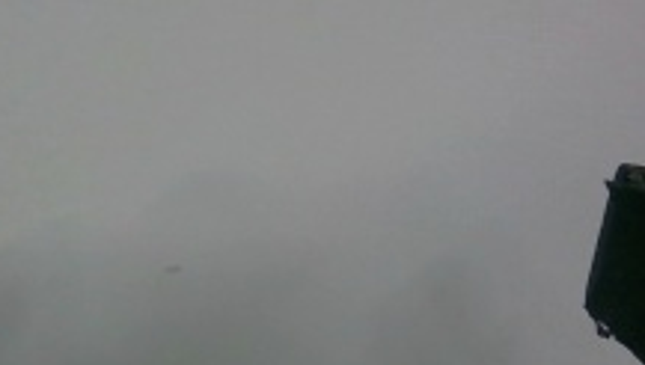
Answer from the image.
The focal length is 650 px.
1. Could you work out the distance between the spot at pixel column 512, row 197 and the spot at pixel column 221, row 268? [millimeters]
roughly 79 millimeters
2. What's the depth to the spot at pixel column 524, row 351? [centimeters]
14.8 centimeters.
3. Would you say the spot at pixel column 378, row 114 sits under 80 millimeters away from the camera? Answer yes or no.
No.
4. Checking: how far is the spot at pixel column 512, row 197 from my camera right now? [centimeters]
17.5 centimeters.
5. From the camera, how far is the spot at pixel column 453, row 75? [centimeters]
It's about 20.2 centimeters away.
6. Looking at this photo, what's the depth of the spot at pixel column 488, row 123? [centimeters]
19.2 centimeters from the camera.
